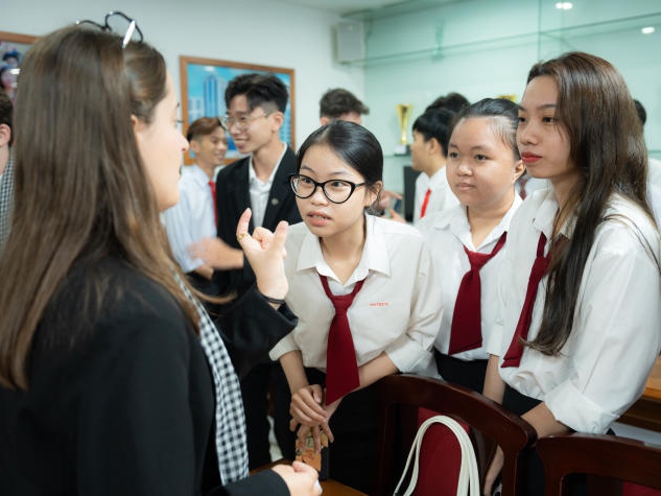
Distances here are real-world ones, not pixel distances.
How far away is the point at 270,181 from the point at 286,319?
165cm

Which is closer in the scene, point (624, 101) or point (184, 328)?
point (184, 328)

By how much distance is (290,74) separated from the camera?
5.44 metres

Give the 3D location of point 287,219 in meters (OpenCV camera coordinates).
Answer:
(-0.19, -0.13, 2.47)

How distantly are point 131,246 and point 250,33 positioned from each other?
15.8ft

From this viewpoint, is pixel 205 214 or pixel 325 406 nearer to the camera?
pixel 325 406

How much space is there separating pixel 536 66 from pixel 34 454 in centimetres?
136

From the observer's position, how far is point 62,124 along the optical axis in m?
0.72

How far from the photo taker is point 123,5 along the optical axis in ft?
13.8

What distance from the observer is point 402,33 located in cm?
558

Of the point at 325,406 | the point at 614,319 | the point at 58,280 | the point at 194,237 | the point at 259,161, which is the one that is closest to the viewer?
the point at 58,280

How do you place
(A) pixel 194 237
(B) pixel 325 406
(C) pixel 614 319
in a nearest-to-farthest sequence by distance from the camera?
(C) pixel 614 319 < (B) pixel 325 406 < (A) pixel 194 237

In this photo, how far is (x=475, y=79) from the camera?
5226mm

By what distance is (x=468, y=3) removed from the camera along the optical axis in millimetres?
5150

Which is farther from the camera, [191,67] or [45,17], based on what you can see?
[191,67]

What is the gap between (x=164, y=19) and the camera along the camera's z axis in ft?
14.7

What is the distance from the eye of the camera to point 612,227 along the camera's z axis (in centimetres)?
123

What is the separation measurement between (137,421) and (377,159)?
1.17m

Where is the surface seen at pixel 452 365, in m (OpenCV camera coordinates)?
(0.41, 0.40, 1.88)

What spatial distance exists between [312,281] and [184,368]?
3.22 feet

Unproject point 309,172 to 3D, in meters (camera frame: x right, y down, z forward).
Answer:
(-0.06, -0.22, 1.59)

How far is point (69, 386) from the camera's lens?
68cm

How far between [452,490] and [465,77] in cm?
469
